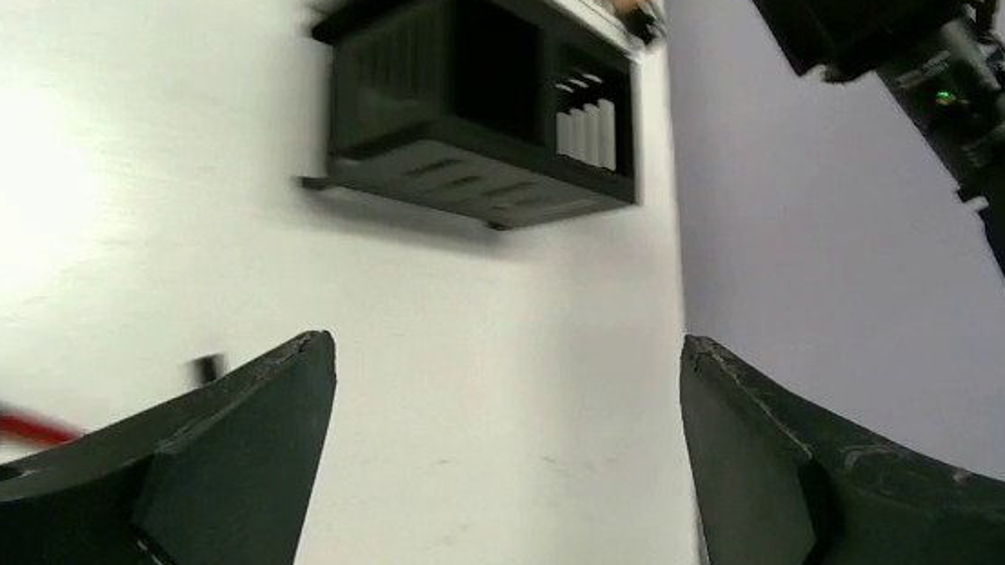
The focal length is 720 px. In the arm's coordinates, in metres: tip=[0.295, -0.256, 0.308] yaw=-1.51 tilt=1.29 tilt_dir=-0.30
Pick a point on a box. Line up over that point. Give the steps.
Box: at (489, 100)
Going straight down, the gripper lands at: (43, 393)
Offset right in the picture: about 0.195 m
Offset up in the picture: about 0.192 m
Picture right, in the arm's axes = (cos(yaw), sin(yaw)) = (cos(-1.51), sin(-1.51)) = (0.061, -0.998)
Picture up, in the arm's axes = (-sin(yaw), cos(yaw)) = (0.998, 0.061)
Move = offset right * picture right + offset up * picture up = 0.195 * (0.061, -0.998) + 0.192 * (0.998, 0.061) = (0.204, -0.183) m
New position = tip + move = (0.295, -0.256) + (0.204, -0.183) = (0.499, -0.439) m
Length of the move = sqrt(0.204^2 + (-0.183)^2) = 0.274 m
Already lined up (within 0.02 m)? 0.274 >= 0.02, so no
